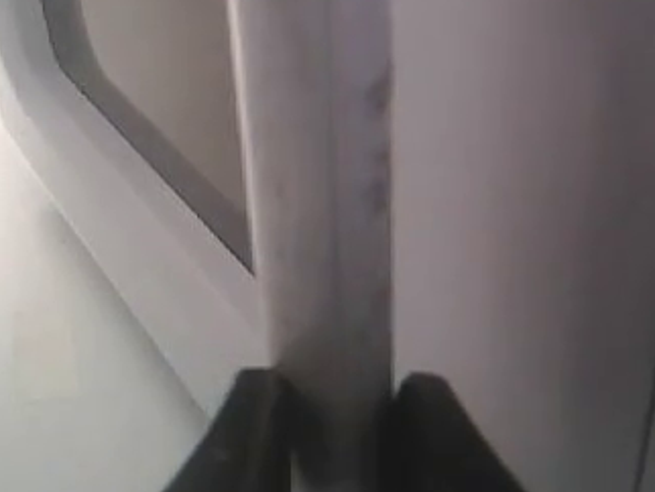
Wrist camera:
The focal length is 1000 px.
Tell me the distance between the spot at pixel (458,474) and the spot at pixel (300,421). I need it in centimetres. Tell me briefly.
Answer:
2.4 centimeters
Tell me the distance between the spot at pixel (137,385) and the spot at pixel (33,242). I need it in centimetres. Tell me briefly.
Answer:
9.3 centimeters
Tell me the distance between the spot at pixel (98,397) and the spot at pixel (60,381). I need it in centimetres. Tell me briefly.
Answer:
1.5 centimeters
